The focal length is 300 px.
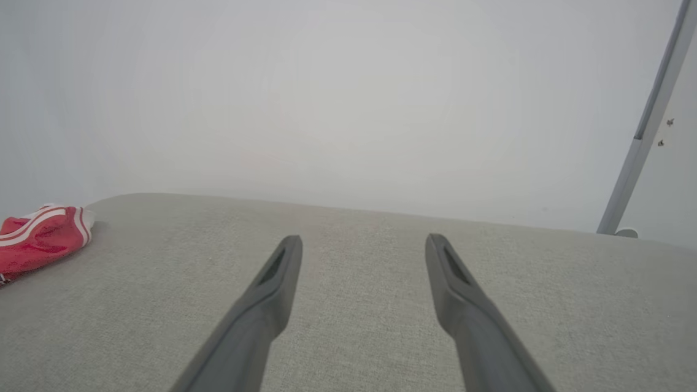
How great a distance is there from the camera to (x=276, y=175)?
2.214ft

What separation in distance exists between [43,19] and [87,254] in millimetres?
589

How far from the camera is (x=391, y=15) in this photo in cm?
49.1

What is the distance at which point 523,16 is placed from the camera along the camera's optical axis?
45.2 centimetres

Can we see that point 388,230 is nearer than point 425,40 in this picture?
Yes

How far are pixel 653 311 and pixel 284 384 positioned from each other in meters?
0.359

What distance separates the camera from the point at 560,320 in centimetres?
28.1

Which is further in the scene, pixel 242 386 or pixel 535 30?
pixel 535 30

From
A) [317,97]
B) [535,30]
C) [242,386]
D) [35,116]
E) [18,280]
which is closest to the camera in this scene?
[242,386]

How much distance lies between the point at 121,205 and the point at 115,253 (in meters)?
0.196

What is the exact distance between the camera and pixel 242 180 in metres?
0.702

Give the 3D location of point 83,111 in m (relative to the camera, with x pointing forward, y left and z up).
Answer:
(0.723, 0.631, 0.201)

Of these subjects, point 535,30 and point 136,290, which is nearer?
point 136,290

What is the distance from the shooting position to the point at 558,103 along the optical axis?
0.495 metres

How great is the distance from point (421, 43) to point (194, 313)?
19.66 inches

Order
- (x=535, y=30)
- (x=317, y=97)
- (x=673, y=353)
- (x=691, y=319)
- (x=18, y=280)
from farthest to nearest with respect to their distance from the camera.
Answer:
(x=317, y=97)
(x=535, y=30)
(x=18, y=280)
(x=691, y=319)
(x=673, y=353)

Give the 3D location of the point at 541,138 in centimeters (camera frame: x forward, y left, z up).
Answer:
(52.3, -33.9, 10.1)

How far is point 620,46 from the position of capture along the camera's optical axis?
440mm

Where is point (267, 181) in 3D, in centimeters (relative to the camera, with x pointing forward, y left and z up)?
(68.8, 18.1, 3.2)

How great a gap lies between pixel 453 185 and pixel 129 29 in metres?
0.713

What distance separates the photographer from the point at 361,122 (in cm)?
58.0

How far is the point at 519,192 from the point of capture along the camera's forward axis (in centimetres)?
57.3

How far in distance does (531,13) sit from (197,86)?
0.612 metres
